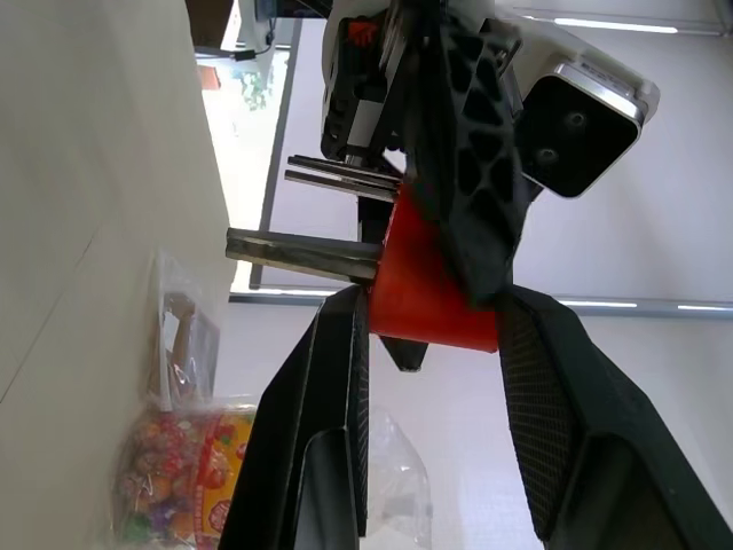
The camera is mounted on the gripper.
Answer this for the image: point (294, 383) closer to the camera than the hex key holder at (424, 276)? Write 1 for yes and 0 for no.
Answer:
1
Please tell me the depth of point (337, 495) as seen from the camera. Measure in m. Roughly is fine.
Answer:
0.06 meters from the camera.
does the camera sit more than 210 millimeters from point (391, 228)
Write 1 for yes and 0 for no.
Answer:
0
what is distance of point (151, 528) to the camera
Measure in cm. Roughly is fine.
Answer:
I'd say 35 centimeters.
